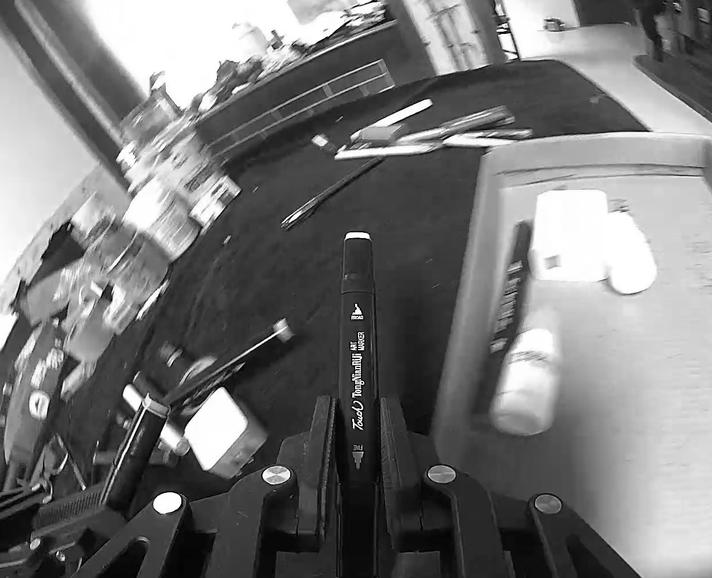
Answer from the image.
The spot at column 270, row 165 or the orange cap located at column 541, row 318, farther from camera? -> the spot at column 270, row 165
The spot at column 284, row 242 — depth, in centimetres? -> 37.4 centimeters
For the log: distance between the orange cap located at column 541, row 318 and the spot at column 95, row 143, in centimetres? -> 191.4 centimeters
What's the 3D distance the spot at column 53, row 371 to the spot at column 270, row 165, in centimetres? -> 81.9 centimeters
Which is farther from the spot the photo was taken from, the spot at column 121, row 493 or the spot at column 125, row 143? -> the spot at column 125, row 143
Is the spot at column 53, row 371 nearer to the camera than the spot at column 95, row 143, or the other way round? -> the spot at column 53, row 371
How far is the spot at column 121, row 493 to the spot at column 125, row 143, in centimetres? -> 184.5 centimeters
